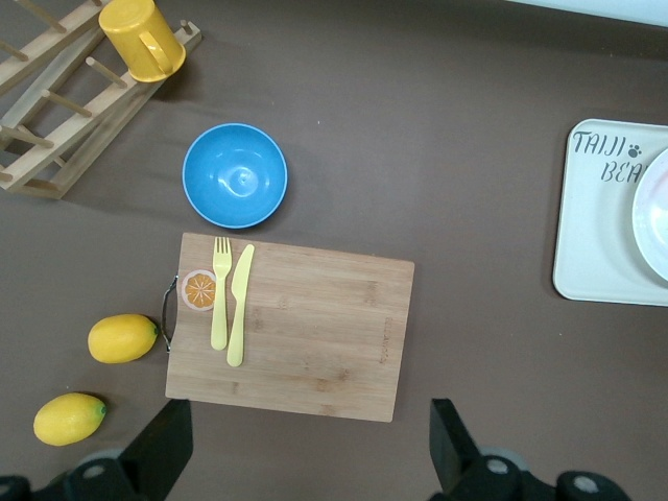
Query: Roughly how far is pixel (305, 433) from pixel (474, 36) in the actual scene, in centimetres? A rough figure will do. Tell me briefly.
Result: Somewhere around 63cm.
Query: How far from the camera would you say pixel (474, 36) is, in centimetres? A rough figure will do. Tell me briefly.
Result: 58cm from the camera.
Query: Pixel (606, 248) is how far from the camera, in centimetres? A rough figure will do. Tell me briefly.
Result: 60cm from the camera.
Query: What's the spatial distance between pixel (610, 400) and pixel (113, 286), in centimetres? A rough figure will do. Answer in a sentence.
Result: I get 76cm.
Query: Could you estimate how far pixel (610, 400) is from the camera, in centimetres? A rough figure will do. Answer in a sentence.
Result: I'd estimate 61cm.
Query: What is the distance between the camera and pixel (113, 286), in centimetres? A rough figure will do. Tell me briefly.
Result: Roughly 57cm from the viewpoint.
